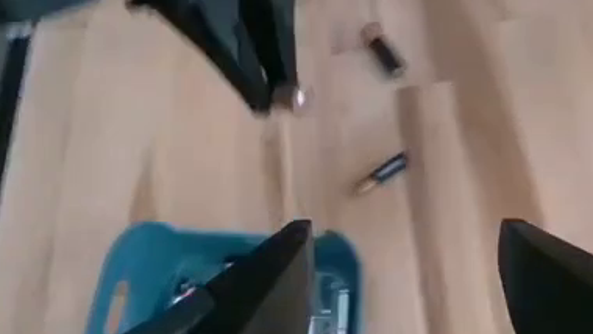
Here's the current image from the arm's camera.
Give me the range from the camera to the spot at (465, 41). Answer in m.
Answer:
0.385 m.
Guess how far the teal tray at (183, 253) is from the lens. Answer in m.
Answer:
0.358 m.
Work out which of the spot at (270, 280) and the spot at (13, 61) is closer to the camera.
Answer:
The spot at (270, 280).
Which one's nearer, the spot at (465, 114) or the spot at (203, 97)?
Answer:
The spot at (465, 114).
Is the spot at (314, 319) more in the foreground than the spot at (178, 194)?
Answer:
Yes.
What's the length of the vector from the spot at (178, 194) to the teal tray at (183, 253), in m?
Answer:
0.054 m.
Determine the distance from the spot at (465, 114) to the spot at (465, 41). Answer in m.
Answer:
0.065 m.
